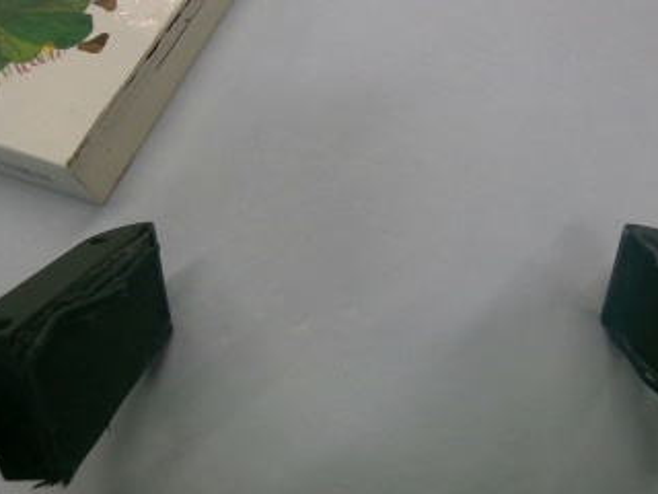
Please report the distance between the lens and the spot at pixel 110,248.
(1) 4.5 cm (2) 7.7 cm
2
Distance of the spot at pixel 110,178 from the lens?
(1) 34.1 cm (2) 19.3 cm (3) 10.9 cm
3
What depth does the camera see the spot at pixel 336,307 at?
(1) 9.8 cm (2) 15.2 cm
1
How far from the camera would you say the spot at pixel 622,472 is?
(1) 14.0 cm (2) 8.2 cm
2
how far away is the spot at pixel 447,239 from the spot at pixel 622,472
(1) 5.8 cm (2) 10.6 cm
1
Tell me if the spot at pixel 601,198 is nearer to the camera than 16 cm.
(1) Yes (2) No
1
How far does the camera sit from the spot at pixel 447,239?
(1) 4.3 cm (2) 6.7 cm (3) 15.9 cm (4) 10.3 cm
4
